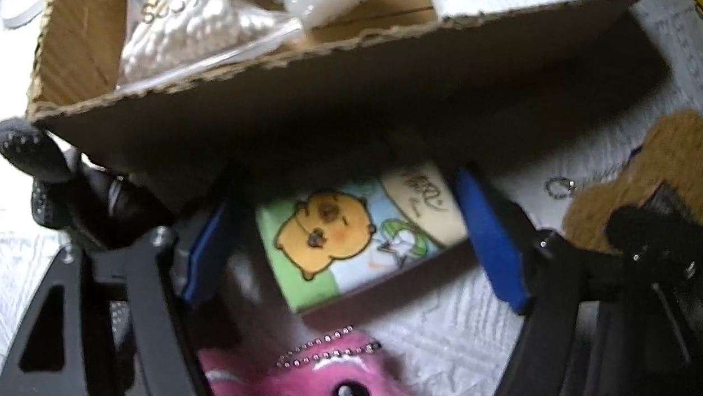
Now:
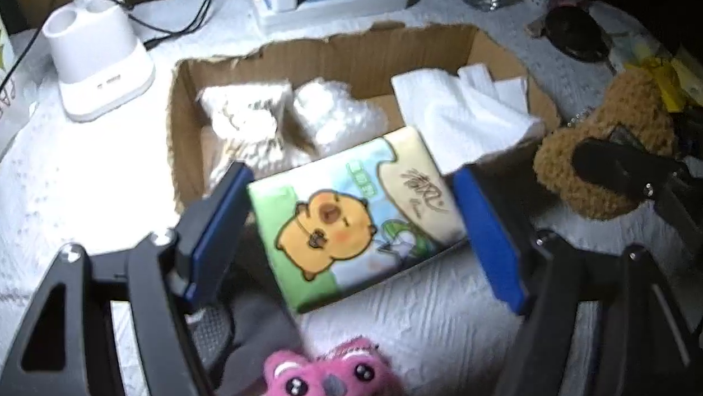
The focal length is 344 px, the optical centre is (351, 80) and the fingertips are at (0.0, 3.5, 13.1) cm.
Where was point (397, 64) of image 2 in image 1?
out of view
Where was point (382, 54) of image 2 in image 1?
out of view
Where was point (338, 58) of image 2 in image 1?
out of view
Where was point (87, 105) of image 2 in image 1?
[22, 5]
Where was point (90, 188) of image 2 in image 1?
[9, 102]
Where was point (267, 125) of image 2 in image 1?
out of view
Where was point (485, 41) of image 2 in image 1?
out of view
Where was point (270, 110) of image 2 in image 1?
out of view
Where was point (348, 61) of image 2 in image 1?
out of view
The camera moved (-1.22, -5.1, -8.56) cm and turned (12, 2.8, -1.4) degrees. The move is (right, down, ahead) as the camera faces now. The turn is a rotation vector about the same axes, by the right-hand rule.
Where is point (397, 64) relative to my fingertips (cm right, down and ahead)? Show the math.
Same point in image 1: out of view, so can't triangulate
Depth: about 29.6 cm
Right of the camera = (x - centre x) * depth / focal length = (397 - 351) * 29.6 / 344 = 4.0 cm
Down from the camera = (y - centre y) * depth / focal length = (64 - 80) * 29.6 / 344 = -1.4 cm
From the fingertips = (right, down, depth) - fingertips = (4.0, -1.4, 29.6) - (0.0, 3.5, 13.1) = (4.0, -4.9, 16.5) cm
Is that point where the fingertips would close? no
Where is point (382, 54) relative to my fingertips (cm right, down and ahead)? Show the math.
Same point in image 1: out of view, so can't triangulate
Depth: about 28.2 cm
Right of the camera = (x - centre x) * depth / focal length = (382 - 351) * 28.2 / 344 = 2.5 cm
Down from the camera = (y - centre y) * depth / focal length = (54 - 80) * 28.2 / 344 = -2.1 cm
From the fingertips = (right, down, depth) - fingertips = (2.5, -2.1, 28.2) - (0.0, 3.5, 13.1) = (2.5, -5.6, 15.1) cm
Is that point where the fingertips would close? no
